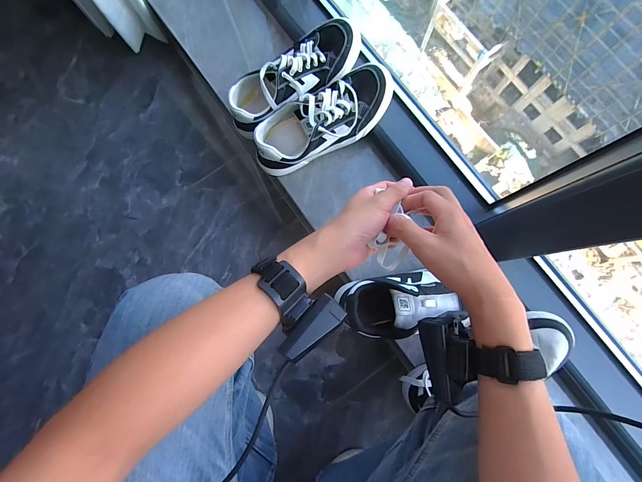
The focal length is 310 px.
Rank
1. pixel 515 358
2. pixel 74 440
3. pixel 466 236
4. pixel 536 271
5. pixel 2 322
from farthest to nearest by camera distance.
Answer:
1. pixel 2 322
2. pixel 536 271
3. pixel 466 236
4. pixel 515 358
5. pixel 74 440

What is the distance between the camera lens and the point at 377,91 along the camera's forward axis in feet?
1.76

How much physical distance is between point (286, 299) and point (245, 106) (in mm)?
475

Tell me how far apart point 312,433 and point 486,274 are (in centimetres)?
58.1

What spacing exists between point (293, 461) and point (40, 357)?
622mm

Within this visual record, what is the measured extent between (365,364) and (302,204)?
37.6cm

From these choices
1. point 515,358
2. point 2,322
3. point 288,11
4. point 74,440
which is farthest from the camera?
point 2,322

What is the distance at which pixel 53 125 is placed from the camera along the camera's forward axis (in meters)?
0.78

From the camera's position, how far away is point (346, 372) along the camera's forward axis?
67.3cm

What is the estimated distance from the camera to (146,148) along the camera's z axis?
0.77 metres

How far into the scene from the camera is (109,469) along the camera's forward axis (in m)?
0.20

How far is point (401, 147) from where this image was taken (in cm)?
58.5

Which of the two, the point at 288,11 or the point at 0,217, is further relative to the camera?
the point at 0,217

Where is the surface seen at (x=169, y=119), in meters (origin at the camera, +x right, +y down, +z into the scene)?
(-0.388, -0.310, 0.784)

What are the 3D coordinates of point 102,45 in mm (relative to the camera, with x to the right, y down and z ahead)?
(-575, -516, 810)

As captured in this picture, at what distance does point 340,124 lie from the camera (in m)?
0.54

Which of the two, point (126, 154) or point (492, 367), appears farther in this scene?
point (126, 154)

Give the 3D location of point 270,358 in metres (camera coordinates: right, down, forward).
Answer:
(-0.114, 0.262, 0.686)

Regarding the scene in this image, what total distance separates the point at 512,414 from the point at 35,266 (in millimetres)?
947

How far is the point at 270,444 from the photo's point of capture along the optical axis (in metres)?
0.56

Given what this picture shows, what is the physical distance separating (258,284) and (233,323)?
0.04m

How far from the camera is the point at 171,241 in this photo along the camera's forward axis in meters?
0.73
